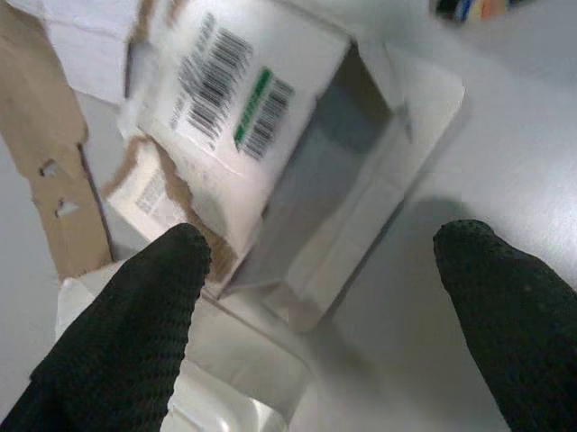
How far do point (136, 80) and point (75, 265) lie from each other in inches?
4.01

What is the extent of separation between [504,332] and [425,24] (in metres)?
0.079

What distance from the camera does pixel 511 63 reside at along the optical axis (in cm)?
9.2

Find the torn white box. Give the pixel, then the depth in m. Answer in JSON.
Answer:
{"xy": [271, 153], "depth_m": 0.098}

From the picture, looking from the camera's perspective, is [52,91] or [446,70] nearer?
[446,70]

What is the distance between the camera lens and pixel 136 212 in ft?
0.443

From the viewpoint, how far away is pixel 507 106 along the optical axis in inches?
3.72

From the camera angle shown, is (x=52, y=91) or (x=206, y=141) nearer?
(x=206, y=141)

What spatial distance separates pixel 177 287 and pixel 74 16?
0.459ft

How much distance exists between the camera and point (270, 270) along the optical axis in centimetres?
12.3

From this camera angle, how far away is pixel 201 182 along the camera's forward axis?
0.111m

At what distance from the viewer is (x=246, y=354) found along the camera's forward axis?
0.434 ft

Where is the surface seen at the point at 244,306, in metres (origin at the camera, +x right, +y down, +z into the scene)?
(-0.017, 0.034, 0.137)

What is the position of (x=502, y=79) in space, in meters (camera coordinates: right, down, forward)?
(0.054, -0.035, 0.094)

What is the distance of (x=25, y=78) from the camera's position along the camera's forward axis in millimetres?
179

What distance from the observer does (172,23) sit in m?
0.110

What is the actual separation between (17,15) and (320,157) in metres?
0.166
